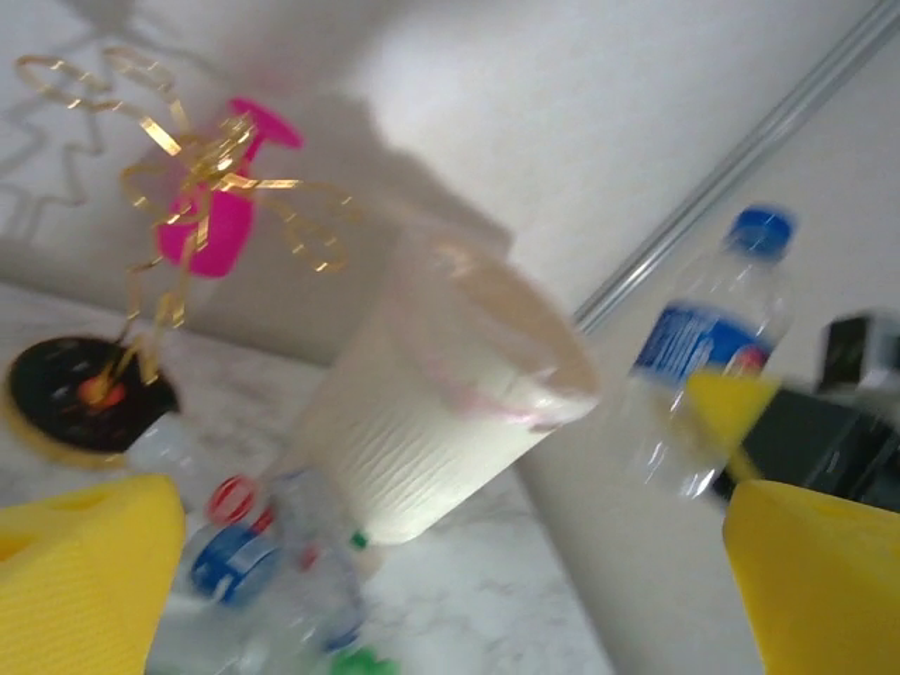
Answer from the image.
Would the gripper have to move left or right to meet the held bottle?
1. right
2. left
1
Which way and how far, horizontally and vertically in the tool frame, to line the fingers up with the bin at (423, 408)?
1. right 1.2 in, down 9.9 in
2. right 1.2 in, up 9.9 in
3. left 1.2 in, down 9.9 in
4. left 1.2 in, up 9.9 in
3
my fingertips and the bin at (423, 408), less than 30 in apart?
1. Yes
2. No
1
